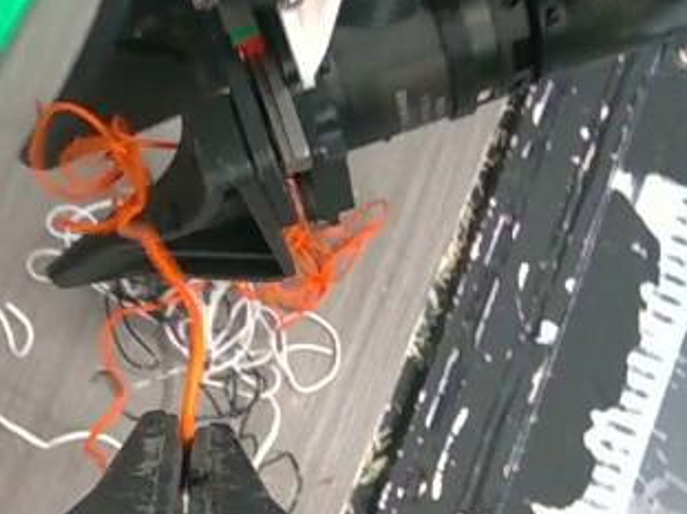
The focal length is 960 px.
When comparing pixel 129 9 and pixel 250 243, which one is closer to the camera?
pixel 129 9

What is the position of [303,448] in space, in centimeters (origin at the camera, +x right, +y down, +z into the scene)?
(-2.2, 10.1, 49.8)

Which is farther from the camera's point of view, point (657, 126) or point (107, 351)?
point (657, 126)

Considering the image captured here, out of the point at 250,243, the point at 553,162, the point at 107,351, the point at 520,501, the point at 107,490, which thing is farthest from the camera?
the point at 553,162

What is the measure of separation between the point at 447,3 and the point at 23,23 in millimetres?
316

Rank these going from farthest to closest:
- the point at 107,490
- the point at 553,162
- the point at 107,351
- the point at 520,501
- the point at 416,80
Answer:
the point at 553,162, the point at 520,501, the point at 107,351, the point at 416,80, the point at 107,490

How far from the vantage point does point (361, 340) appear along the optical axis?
20.21 inches

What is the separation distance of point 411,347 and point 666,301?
0.143 metres

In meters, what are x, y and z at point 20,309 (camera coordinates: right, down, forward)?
(-0.166, 0.027, 0.473)

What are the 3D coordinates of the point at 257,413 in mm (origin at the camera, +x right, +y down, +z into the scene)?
(-46, 82, 494)

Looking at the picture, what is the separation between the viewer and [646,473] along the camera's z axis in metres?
0.538

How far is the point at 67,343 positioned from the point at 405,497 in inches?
7.67

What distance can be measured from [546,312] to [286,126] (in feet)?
1.124

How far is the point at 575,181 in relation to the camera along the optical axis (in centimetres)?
55.5

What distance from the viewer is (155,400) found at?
48.3 centimetres

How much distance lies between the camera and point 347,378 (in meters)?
0.509

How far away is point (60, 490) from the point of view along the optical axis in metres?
0.465

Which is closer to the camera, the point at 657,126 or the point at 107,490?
the point at 107,490

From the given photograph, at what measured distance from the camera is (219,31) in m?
0.224

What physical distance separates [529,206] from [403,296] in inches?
3.44

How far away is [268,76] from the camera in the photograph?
0.744 ft

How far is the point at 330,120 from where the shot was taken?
0.230 m

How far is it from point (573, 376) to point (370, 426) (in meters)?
0.115
